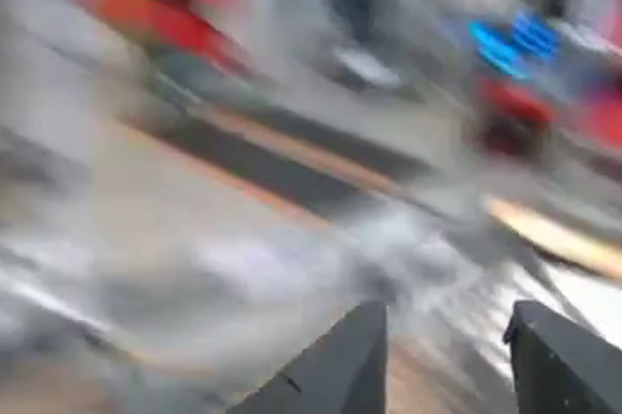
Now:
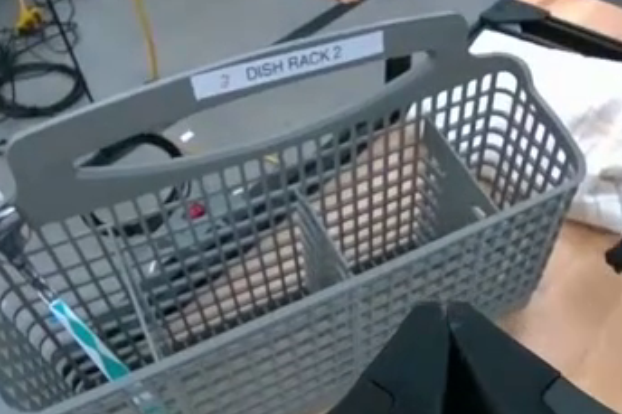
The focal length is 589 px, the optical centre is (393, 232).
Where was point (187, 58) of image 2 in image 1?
[140, 257]
